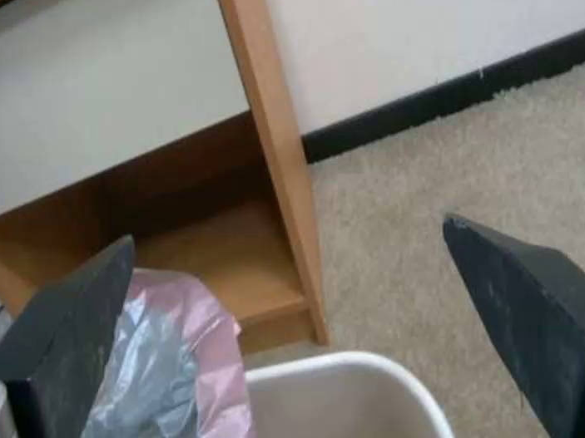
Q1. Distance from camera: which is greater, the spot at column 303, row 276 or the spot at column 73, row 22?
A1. The spot at column 303, row 276

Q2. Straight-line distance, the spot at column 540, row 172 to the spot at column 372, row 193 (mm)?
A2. 258 millimeters

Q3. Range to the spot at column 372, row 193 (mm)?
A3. 744 millimeters

